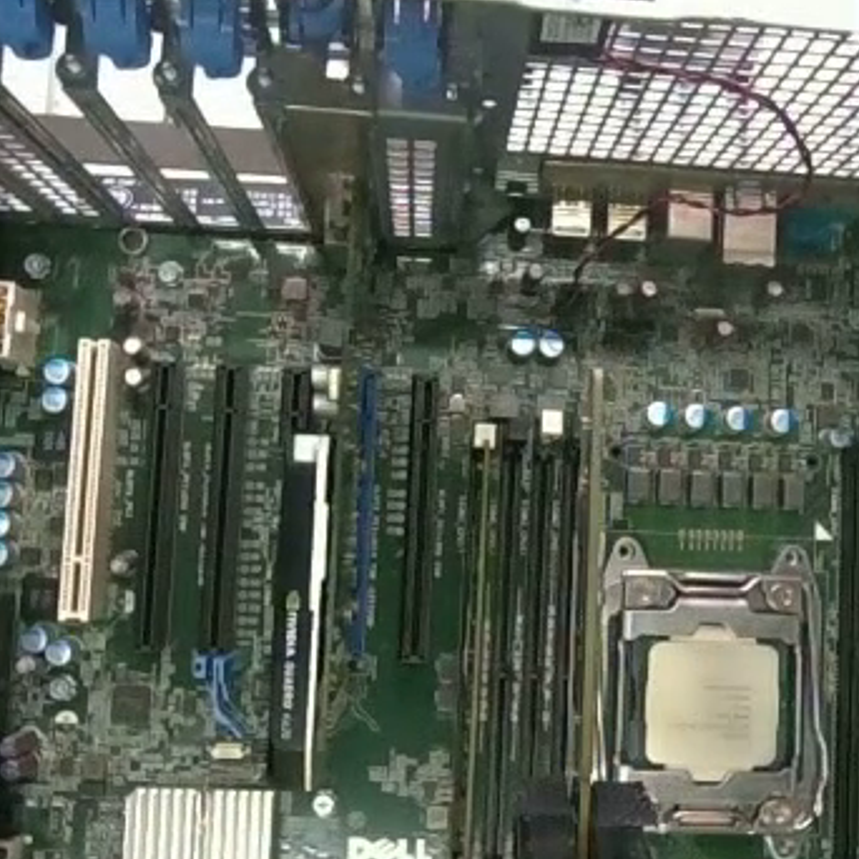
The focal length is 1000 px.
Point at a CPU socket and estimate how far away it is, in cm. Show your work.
Position in the image: (712, 694)
Endpoints: (712, 574), (717, 830)
Size in pixels = sqrt((717 - 712)**2 + (830 - 574)**2) = 256 px
True size ~ 8.2 cm
Depth = focal length * true size / size in pixels = 1000 * 8.2 / 256 = 32.0 cm
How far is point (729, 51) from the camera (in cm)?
22.4
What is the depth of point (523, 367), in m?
0.33
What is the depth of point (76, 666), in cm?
30.8
